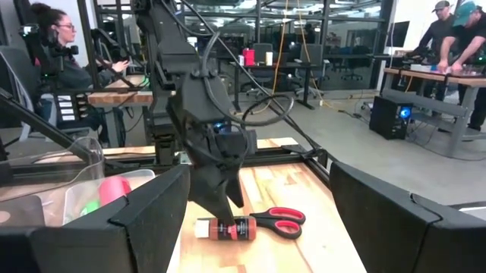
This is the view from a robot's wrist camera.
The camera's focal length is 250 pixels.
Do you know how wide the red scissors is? I'd estimate 81mm.
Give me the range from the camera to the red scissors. Roughly 448mm from the viewpoint.
